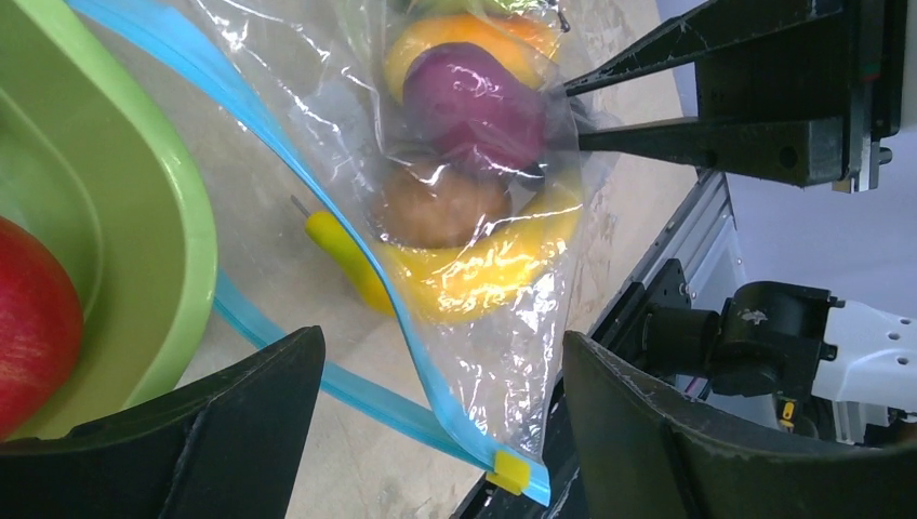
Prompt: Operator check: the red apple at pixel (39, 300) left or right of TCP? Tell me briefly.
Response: From what I can see, left.

